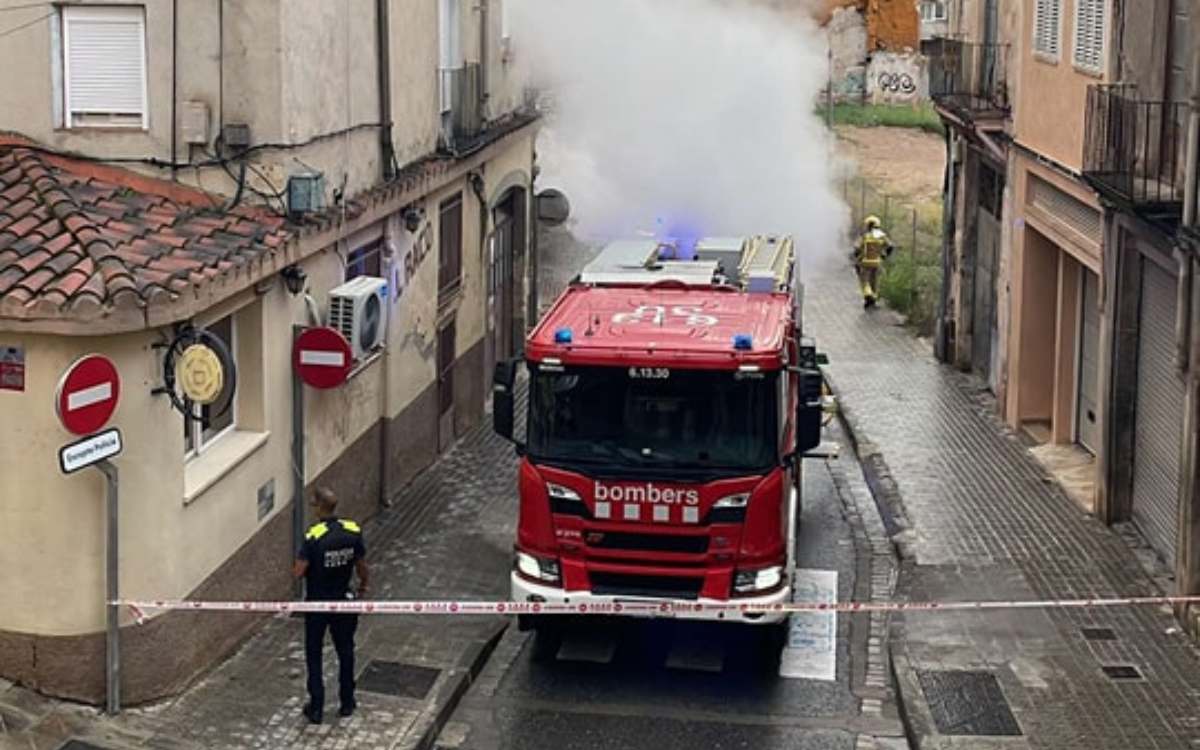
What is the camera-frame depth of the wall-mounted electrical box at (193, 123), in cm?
1346.1
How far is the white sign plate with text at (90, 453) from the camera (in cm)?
1070.3
